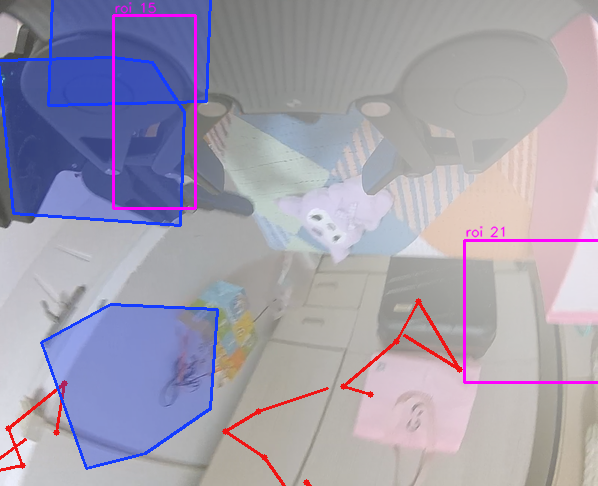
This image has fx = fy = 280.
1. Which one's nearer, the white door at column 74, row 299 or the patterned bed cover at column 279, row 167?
The patterned bed cover
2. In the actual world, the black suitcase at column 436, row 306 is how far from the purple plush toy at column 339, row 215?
21.5 in
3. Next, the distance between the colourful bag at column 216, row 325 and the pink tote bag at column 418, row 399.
22.9 in
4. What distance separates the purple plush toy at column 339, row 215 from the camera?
10.7 in
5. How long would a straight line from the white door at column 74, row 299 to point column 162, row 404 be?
15.9 in
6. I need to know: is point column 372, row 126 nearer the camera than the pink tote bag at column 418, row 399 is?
Yes
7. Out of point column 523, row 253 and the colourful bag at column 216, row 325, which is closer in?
Point column 523, row 253
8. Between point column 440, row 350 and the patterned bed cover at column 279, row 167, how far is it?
26.3 in
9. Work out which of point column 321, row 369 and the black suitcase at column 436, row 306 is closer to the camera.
The black suitcase at column 436, row 306
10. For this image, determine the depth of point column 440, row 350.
26.4 in
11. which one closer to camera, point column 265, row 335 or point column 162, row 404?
Point column 162, row 404
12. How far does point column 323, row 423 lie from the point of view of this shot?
30.7 in
